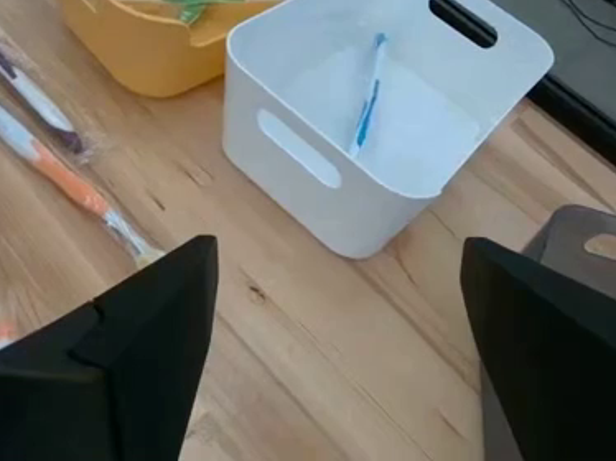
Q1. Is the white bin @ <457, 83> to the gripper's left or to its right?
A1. Right

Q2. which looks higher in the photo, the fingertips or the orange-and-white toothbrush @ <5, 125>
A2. The orange-and-white toothbrush @ <5, 125>

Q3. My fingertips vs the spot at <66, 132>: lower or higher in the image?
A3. Lower

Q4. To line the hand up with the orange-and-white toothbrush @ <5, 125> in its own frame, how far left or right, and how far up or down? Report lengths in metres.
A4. Left by 0.172 m; down by 0.028 m

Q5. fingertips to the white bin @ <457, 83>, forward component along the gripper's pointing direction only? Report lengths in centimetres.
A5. Approx. 30.3 cm

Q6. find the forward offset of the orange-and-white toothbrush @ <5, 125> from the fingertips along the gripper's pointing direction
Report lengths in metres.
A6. Approx. 0.194 m

